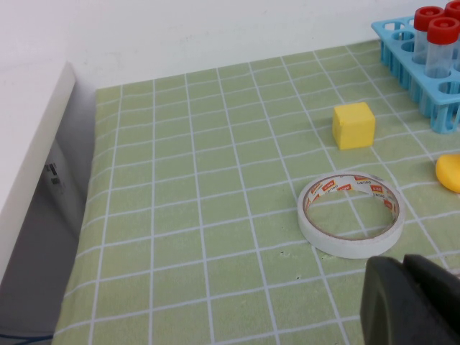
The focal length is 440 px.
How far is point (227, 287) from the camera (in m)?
0.38
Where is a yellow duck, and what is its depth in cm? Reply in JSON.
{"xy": [448, 164], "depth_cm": 42.5}
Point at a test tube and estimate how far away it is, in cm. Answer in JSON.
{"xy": [443, 29], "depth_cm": 44.5}
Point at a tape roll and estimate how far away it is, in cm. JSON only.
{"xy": [338, 246], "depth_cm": 37.7}
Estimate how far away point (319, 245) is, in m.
0.39
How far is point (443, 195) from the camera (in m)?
0.42
